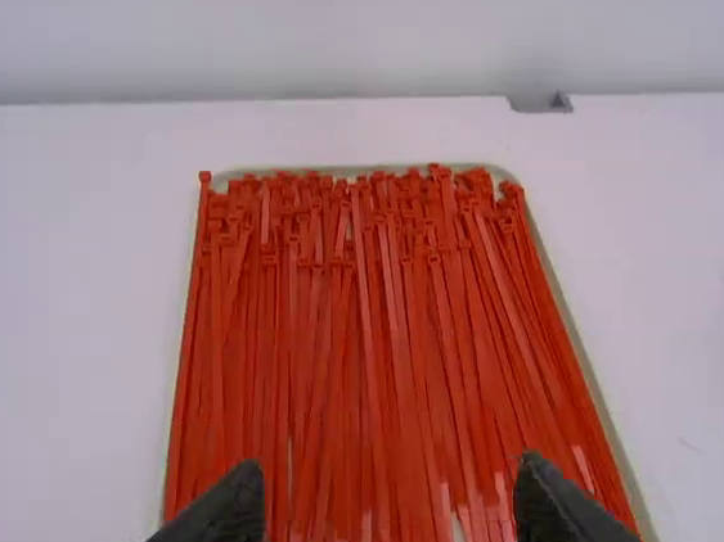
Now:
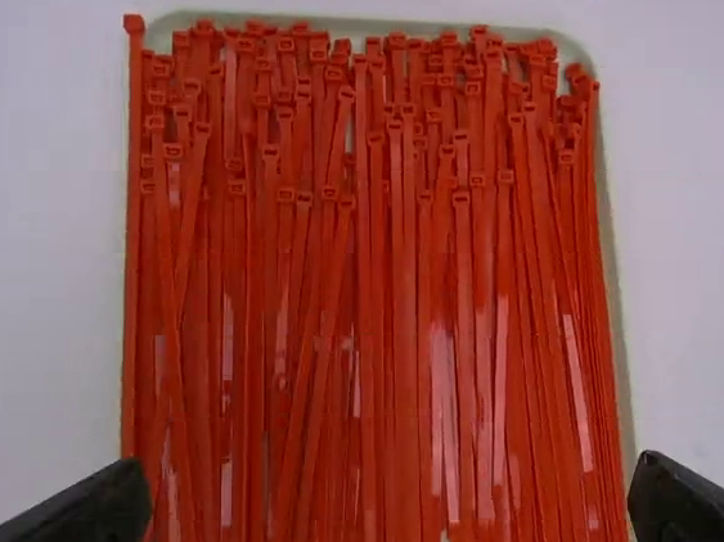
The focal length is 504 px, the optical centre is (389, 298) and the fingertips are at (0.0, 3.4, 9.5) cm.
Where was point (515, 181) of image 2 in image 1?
[472, 245]
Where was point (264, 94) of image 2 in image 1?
[288, 207]
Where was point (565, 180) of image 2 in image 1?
[509, 242]
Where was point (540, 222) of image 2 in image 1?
[496, 268]
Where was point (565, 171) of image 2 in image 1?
[508, 236]
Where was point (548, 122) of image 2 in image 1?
[490, 211]
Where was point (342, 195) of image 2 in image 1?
[345, 261]
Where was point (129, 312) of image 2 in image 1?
[185, 340]
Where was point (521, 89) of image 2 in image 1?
[468, 194]
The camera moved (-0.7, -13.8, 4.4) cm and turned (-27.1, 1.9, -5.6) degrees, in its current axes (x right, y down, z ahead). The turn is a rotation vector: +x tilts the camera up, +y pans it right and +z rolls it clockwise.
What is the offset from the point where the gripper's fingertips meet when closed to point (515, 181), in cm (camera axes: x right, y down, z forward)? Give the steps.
Match in image 1: (472, 245)
Lens distortion: small
Without the rotation = (472, 245) rotated by (27.1, -1.9, 5.6) degrees = (487, -19)
Shift in y = -19 − 181 = -200 px
Pixels from centre = -19 − 298 = -317 px
Depth = (focal length × move down − pixels from centre × move ahead) / shift = (504 × (-13.8) − (-317) × 4.4) / (-200) = (-6955.2 − (-1394.8)) / (-200) = -5560.4 / (-200) = 27.8 cm
Right of the camera = (x − centre x) × depth / focal length = (515 − 389) × 27.8 / 504 = 7.0 cm
Down from the camera = (y − centre y) × depth / focal length = (181 − 298) × 27.8 / 504 = -6.5 cm
From the fingertips = (right, down, depth) − fingertips = (7.0, -6.5, 27.8) − (0.0, 3.4, 9.5) = (7.0, -9.9, 18.3) cm
If I closed now, would that point be between the fingertips? no
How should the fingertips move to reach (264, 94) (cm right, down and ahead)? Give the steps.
Match in image 1: (288, 207)
Lens distortion: small
Without the rotation = (288, 207) rotated by (27.1, -1.9, 5.6) degrees = (269, -103)
Shift in y = -103 − 94 = -197 px
Pixels from centre = -103 − 298 = -401 px
Depth = (focal length × move down − pixels from centre × move ahead) / shift = (504 × (-13.8) − (-401) × 4.4) / (-197) = (-6955.2 − (-1764.4)) / (-197) = -5190.8 / (-197) = 26.3 cm
Right of the camera = (x − centre x) × depth / focal length = (264 − 389) × 26.3 / 504 = -6.5 cm
Down from the camera = (y − centre y) × depth / focal length = (94 − 298) × 26.3 / 504 = -10.6 cm
From the fingertips = (right, down, depth) − fingertips = (-6.5, -10.6, 26.3) − (0.0, 3.4, 9.5) = (-6.5, -14.0, 16.8) cm
If I closed now, would that point be between the fingertips? no
